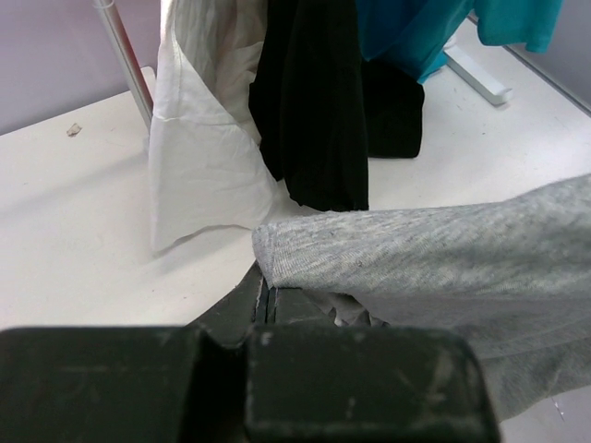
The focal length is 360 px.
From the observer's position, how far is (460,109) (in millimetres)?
657

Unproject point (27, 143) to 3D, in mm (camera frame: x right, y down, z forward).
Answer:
(-465, -145, 638)

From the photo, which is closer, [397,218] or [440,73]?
[397,218]

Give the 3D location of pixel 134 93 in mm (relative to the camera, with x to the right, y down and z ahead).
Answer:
(-213, -182, 498)

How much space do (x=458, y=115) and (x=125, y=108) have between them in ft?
2.010

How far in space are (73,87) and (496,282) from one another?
29.46 inches

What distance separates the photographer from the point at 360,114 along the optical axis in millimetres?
371

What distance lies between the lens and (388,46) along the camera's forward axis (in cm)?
61.2

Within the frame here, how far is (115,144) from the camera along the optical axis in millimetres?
633

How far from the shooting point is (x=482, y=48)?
0.732m

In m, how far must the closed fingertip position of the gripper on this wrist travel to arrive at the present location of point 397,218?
0.053

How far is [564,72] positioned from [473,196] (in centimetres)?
38.7

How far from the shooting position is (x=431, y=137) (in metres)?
0.629

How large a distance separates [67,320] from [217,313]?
507 mm

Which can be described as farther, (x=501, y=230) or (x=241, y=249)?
(x=241, y=249)

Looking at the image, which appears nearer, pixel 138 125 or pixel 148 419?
pixel 148 419

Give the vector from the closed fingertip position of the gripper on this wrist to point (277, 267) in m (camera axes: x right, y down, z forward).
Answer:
(0.002, -0.004, -0.039)

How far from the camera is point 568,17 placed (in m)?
0.668

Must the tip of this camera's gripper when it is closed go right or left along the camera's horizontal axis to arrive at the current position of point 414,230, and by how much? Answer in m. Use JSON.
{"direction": "right", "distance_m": 0.046}

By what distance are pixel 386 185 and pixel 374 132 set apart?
3.57 inches

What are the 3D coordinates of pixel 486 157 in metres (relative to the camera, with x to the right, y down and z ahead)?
(0.334, -0.114, 0.607)

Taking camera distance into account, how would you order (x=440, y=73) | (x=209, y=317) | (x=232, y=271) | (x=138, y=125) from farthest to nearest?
(x=440, y=73) → (x=138, y=125) → (x=232, y=271) → (x=209, y=317)

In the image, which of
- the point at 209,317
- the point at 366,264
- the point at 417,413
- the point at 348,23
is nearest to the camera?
the point at 417,413

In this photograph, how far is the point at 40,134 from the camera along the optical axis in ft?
2.124

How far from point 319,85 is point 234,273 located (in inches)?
11.26

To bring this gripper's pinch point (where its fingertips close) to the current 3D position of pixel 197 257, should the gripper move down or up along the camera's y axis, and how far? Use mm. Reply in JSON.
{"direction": "down", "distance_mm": 30}

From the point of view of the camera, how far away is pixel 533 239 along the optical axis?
123mm
